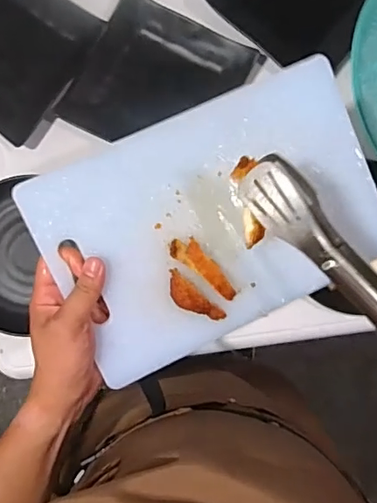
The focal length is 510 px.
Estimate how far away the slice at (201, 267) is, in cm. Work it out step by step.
Edge pixels: (170, 242), (236, 293)
Real size ≈ 7.1 cm
Size in the image = √((236 − 170)² + (293 − 242)²) = 83 px
Depth = focal length × real size / size in the image = 510 × 7.1 / 83 = 43.6 cm
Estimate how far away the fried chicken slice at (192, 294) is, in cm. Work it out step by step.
Edge pixels: (170, 270), (224, 318)
Real size ≈ 6.2 cm
Size in the image = √((224 − 170)² + (318 − 270)²) = 72 px
Depth = focal length × real size / size in the image = 510 × 6.2 / 72 = 43.9 cm
